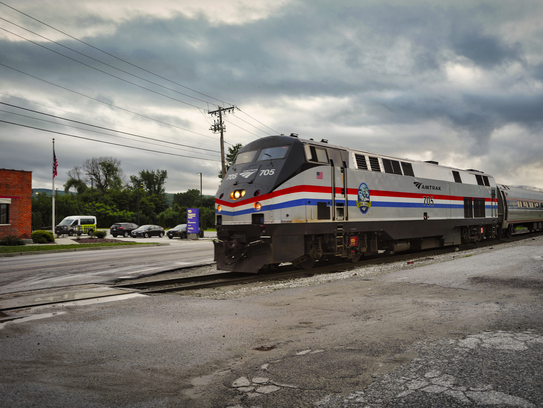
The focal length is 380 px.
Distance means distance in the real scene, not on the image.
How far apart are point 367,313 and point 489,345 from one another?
6.98 feet

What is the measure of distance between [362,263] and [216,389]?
9.98m

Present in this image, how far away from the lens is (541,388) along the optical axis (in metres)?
3.10

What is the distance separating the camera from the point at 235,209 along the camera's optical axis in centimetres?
1091

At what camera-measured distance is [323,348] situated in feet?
14.8

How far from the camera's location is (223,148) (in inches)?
1418

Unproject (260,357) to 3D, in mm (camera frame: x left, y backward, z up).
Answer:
(126, -4349, -1764)

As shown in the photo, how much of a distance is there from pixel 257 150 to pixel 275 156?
2.93 feet

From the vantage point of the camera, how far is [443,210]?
16.3 metres

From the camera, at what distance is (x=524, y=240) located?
20884 mm

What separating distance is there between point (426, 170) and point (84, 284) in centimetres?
1319

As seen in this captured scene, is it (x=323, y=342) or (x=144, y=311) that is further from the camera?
(x=144, y=311)

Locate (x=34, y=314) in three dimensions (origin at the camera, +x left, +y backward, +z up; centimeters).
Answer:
(416, -674, -194)

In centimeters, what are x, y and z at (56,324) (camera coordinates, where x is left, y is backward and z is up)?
(339, -603, -189)

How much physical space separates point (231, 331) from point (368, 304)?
268 cm

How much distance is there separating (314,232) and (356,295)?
127 inches

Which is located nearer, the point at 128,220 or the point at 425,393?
the point at 425,393

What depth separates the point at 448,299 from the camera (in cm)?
668

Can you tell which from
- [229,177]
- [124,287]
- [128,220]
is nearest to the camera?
[124,287]

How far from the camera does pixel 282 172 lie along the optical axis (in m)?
10.3

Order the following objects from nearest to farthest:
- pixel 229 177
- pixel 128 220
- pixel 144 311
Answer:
pixel 144 311, pixel 229 177, pixel 128 220

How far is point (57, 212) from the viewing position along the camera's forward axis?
79736 millimetres

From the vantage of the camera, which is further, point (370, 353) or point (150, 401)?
point (370, 353)
